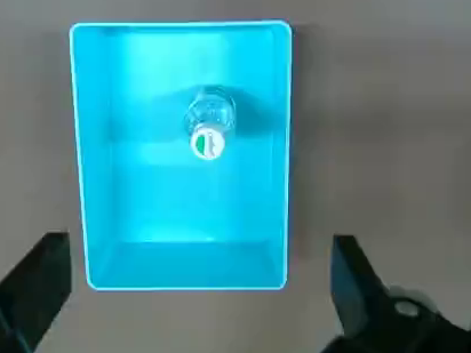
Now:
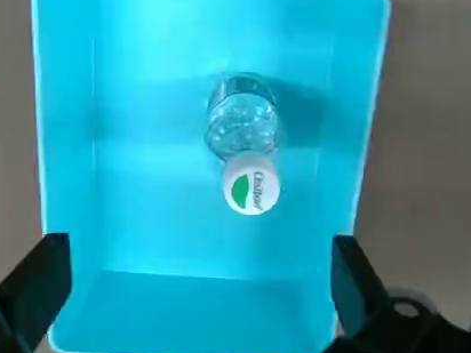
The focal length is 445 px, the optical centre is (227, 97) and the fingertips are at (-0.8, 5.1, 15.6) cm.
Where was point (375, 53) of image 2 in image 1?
[286, 64]
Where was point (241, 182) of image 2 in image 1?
[201, 139]
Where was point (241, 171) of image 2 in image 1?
[200, 132]
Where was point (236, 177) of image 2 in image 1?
[197, 136]
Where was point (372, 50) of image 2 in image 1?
[280, 61]
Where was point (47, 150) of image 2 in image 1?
[83, 151]
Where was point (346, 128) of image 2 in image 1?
[273, 117]
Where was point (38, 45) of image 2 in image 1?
[75, 77]
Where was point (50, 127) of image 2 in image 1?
[84, 135]
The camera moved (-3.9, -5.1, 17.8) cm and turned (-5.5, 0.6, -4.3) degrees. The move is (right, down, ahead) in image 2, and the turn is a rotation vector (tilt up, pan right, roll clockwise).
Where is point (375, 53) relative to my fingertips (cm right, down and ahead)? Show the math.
Match in image 1: (286, 64)
Lens distortion: small
With the camera's turn undone = (286, 64) rotated by (5.5, -0.6, 4.3) degrees = (286, 25)
Shift in x = 286 − 375 = -89 px
Pixels from centre = 286 − 227 = 59 px
Depth = (focal length × move right − pixels from centre × move ahead) ÷ shift = (445 × (-3.9) − 59 × 17.8) ÷ (-89) = (-1735.5 − 1050.2) ÷ (-89) = -2785.7 ÷ (-89) = 31.3 cm
Right of the camera = (x − centre x) × depth ÷ focal length = (375 − 227) × 31.3 ÷ 445 = 10.4 cm
Down from the camera = (y − centre y) × depth ÷ focal length = (53 − 97) × 31.3 ÷ 445 = -3.1 cm
From the fingertips = (right, down, depth) − fingertips = (10.4, -3.1, 31.3) − (-0.8, 5.1, 15.6) = (11.2, -8.2, 15.7) cm
Between the fingers? no
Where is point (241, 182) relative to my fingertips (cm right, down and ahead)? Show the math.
Match in image 1: (201, 139)
Lens distortion: small
With the camera's turn undone = (201, 139) rotated by (5.5, -0.6, 4.3) degrees = (195, 94)
Shift in y = 94 − 182 = -88 px
Pixels from centre = 94 − 97 = -3 px
Depth = (focal length × move down − pixels from centre × move ahead) ÷ shift = (445 × (-5.1) − (-3) × 17.8) ÷ (-88) = (-2269.5 − (-53.4)) ÷ (-88) = -2216.1 ÷ (-88) = 25.2 cm
Right of the camera = (x − centre x) × depth ÷ focal length = (241 − 227) × 25.2 ÷ 445 = 0.8 cm
Down from the camera = (y − centre y) × depth ÷ focal length = (182 − 97) × 25.2 ÷ 445 = 4.8 cm
From the fingertips = (right, down, depth) − fingertips = (0.8, 4.8, 25.2) − (-0.8, 5.1, 15.6) = (1.6, -0.3, 9.6) cm
Between the fingers? no
